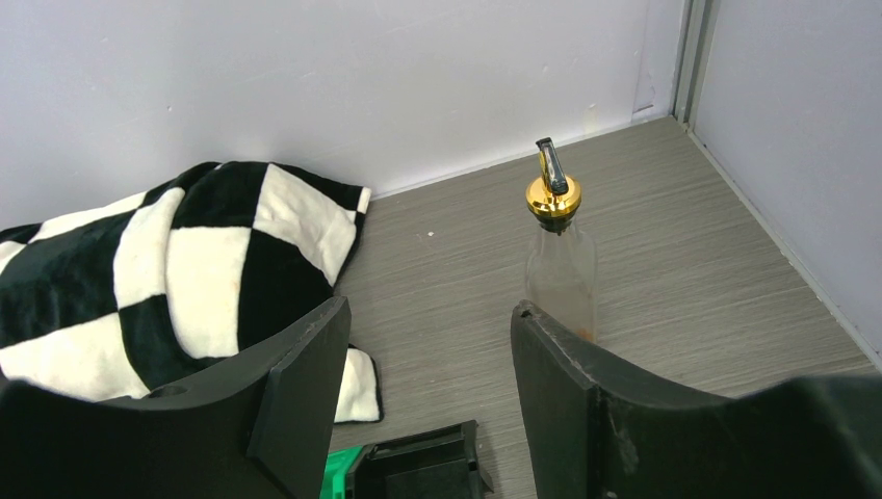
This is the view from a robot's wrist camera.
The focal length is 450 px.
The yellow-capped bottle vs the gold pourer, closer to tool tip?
the gold pourer

